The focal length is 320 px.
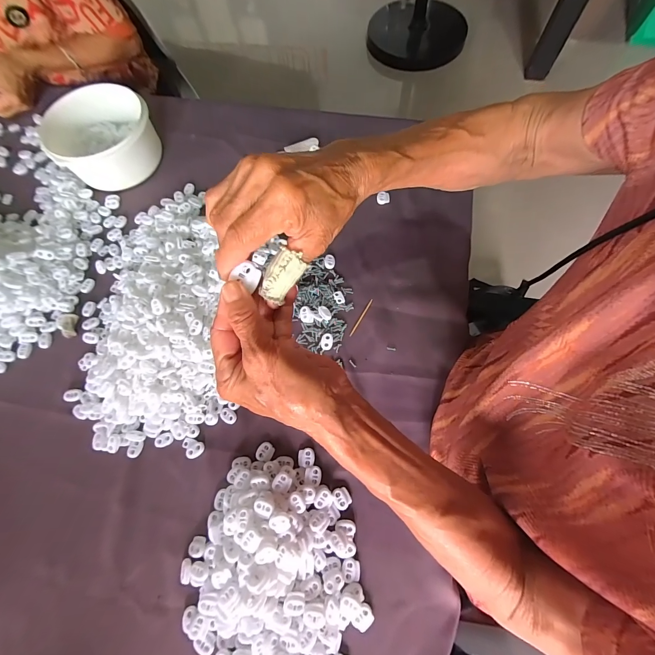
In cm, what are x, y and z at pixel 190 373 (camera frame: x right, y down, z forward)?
(-17.1, 5.7, 39.6)

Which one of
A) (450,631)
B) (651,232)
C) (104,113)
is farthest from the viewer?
(104,113)

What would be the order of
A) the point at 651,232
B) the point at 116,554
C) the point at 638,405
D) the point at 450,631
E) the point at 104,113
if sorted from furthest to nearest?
the point at 104,113 → the point at 116,554 → the point at 450,631 → the point at 651,232 → the point at 638,405

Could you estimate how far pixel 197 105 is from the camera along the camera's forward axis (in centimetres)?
57.0

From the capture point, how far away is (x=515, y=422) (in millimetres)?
289

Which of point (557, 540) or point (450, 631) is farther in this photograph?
point (450, 631)

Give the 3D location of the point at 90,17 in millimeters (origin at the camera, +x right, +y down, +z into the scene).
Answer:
(-427, -559, 573)

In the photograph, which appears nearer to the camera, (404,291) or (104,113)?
(404,291)

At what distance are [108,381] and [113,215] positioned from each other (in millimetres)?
282

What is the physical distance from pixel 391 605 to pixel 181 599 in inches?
8.73

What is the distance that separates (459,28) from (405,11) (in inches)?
11.34

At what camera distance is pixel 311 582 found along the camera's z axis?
32.9 centimetres

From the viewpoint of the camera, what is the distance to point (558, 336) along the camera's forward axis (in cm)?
23.8

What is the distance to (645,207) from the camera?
0.22 metres

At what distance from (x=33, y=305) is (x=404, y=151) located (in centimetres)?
52.1

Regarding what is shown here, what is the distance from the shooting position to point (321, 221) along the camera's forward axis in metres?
0.20

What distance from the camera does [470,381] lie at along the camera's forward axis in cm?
37.1

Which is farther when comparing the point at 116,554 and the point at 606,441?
the point at 116,554

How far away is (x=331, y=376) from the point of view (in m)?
0.22

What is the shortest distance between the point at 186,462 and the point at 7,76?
72.2 centimetres

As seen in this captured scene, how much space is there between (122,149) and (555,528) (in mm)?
649

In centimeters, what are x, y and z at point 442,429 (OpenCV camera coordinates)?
(13.2, 11.7, 36.2)

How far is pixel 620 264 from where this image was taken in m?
0.23
